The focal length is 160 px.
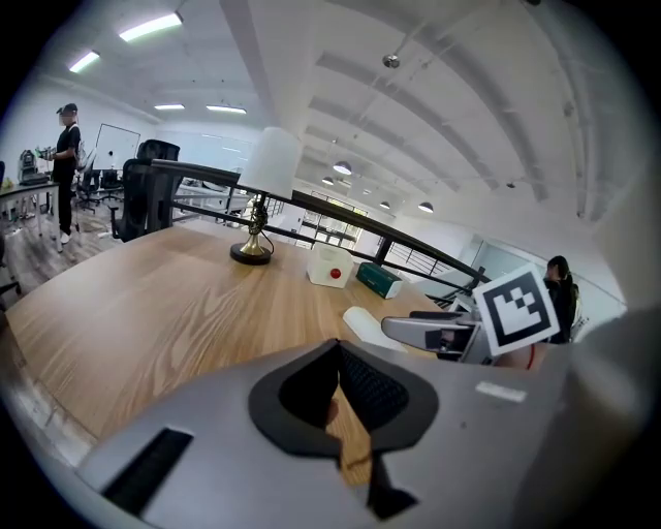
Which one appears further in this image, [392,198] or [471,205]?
[392,198]

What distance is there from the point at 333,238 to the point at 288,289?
578.9 centimetres

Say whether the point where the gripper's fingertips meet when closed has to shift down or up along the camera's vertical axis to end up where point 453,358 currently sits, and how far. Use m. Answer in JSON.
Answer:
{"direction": "down", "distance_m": 0.055}

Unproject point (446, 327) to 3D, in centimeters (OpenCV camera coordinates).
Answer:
(12.7, 7.0, 14.4)

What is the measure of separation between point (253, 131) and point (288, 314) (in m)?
5.616

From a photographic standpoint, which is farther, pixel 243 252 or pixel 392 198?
pixel 392 198

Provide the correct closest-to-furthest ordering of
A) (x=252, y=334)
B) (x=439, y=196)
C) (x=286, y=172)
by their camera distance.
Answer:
(x=252, y=334) < (x=286, y=172) < (x=439, y=196)

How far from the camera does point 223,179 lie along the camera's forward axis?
65.9cm

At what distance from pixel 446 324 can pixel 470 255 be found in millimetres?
6634

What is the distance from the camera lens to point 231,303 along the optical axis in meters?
0.267

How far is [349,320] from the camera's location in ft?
1.105

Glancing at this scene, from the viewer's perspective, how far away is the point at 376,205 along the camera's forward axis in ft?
20.302

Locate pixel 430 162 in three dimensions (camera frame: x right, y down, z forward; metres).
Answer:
(2.865, -2.976, 3.668)

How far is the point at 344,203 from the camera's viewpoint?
612.6 cm

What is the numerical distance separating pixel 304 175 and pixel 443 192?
5345 millimetres

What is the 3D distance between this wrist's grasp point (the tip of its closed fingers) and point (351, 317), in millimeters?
240

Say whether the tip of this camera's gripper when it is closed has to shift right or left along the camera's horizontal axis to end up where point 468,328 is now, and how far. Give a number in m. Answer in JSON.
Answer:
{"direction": "right", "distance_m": 0.140}

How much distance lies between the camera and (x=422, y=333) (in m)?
0.157

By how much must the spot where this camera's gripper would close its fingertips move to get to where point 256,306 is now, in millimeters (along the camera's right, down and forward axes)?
(-160, 32, 179)

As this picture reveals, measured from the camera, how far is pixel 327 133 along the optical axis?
12.798 ft

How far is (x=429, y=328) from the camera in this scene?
154 millimetres

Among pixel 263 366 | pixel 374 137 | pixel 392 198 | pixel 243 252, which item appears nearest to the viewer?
pixel 263 366

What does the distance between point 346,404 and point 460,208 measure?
6.556m

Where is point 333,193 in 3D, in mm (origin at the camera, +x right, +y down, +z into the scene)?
(23, -2839, 5982)

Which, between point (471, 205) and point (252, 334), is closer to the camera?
point (252, 334)

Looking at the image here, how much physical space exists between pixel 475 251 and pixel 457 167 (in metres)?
3.063

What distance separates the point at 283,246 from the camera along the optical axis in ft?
2.287
